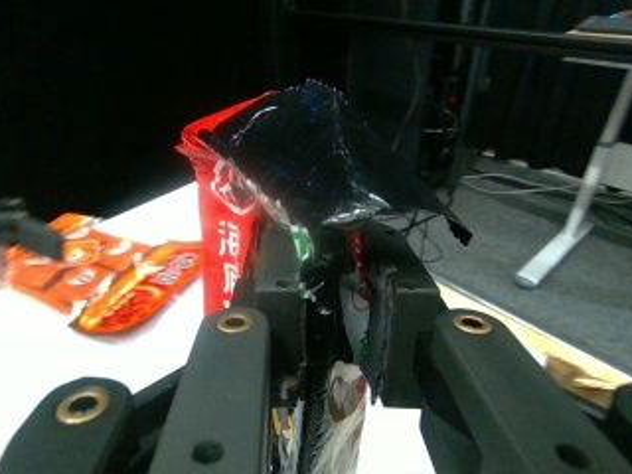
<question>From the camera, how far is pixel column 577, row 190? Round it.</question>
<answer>Approximately 2.0 m.</answer>
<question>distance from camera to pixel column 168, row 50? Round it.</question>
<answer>Somewhere near 1.3 m.</answer>
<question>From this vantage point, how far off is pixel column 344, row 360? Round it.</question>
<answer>Approximately 0.1 m.</answer>
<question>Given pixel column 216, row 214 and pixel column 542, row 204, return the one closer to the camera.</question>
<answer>Pixel column 216, row 214 is in front.</answer>
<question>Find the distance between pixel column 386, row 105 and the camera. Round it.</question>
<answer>Approximately 1.5 m.</answer>
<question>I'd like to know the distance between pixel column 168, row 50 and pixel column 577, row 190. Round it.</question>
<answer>Roughly 1.8 m.</answer>
